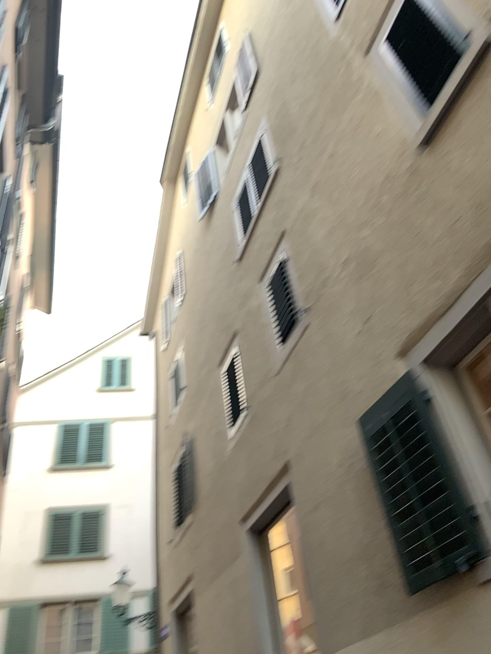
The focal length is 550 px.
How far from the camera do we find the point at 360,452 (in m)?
4.71

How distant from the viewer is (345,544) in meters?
4.81

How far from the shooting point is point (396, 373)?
172 inches

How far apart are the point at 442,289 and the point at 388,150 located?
155 centimetres

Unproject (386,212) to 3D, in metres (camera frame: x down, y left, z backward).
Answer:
(-0.98, -1.21, -4.75)

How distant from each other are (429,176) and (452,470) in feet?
7.23

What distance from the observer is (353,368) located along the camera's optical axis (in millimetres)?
4953

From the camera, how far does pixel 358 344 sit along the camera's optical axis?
16.1 feet

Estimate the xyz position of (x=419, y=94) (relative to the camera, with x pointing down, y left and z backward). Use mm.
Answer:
(-1908, -1427, -4535)

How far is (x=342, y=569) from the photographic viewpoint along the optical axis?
15.9 feet

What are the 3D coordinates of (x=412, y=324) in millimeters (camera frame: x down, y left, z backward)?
(-7, -1285, -4273)

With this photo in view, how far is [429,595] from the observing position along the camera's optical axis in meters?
3.74

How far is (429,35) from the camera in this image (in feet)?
14.5

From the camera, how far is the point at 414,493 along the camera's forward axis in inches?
152
